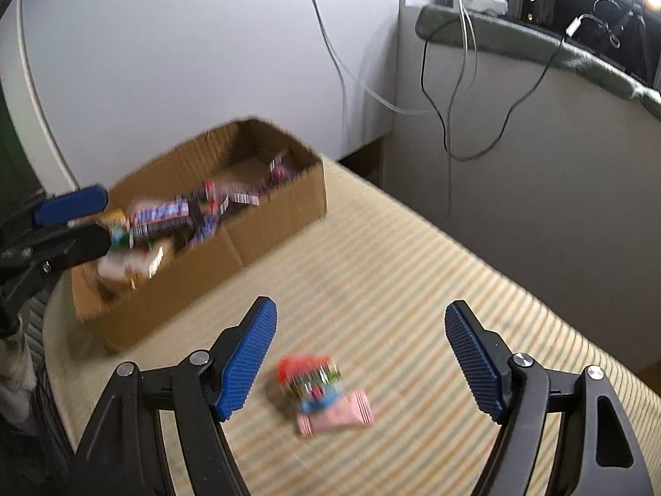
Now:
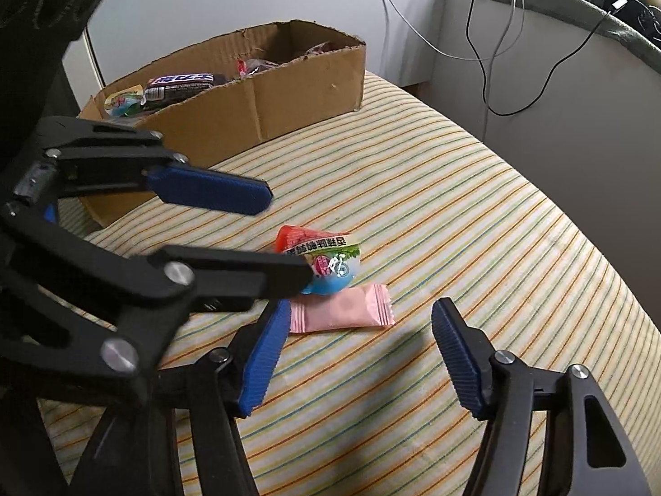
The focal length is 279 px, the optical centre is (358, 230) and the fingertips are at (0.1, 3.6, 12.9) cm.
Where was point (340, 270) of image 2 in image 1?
[329, 392]
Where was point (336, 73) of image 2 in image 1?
[299, 198]
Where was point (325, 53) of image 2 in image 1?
[286, 184]
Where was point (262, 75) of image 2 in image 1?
[234, 225]
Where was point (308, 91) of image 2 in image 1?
[277, 221]
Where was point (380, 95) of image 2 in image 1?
[343, 197]
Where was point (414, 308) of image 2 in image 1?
[389, 405]
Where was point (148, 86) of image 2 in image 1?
[132, 225]
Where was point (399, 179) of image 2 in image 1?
[368, 295]
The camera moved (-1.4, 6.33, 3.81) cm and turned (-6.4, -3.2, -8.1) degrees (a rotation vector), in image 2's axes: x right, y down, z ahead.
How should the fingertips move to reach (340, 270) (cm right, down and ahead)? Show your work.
Match in image 1: (329, 392)
Lens distortion: too large to triangulate
Estimated depth ~ 12.8 cm
Right of the camera = (x - centre x) * depth / focal length = (340 - 358) * 12.8 / 279 = -0.8 cm
Down from the camera = (y - centre y) * depth / focal length = (270 - 230) * 12.8 / 279 = 1.8 cm
Offset = (right, down, depth) - fingertips = (-0.8, 1.8, 12.8) - (0.1, 3.6, 12.9) = (-0.9, -1.8, -0.1) cm
Would closing now pinch that exact spot? maybe
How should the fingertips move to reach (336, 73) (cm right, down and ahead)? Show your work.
Match in image 1: (299, 198)
Lens distortion: too large to triangulate
Estimated depth ~ 19.1 cm
Right of the camera ~ -1.7 cm
Down from the camera ~ -12.2 cm
Offset = (right, down, depth) - fingertips = (-1.7, -12.2, 19.1) - (0.1, 3.6, 12.9) = (-1.8, -15.8, 6.2) cm
Would closing now pinch that exact spot? no
